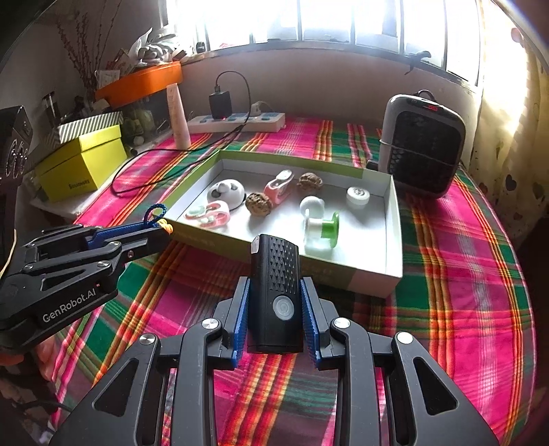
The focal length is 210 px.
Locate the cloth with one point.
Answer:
[463,274]

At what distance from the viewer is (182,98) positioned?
54.9cm

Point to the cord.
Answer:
(154, 214)

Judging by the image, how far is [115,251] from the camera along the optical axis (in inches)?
3.76

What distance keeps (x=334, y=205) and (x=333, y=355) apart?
0.20 meters

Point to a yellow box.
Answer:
[82, 165]

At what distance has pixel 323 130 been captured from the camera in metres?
0.42

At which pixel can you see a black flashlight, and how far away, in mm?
(275, 295), 101 mm

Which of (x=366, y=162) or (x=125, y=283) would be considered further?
(x=366, y=162)

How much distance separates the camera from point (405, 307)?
14.7cm

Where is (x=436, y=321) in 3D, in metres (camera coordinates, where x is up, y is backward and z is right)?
(-0.081, -0.131, 0.145)

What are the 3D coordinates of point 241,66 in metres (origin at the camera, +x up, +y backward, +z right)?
(0.462, -0.461, -0.090)

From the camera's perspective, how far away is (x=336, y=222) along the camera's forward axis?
0.576 feet

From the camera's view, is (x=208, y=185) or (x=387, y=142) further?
(x=208, y=185)

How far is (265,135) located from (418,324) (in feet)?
1.35

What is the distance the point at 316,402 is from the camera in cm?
10.6

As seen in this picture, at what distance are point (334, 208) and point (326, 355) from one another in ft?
0.62

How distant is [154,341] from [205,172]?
0.24 metres

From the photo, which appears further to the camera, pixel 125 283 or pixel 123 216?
pixel 123 216

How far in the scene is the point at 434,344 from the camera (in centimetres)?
11.8

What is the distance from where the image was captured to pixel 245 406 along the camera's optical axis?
10.7 centimetres
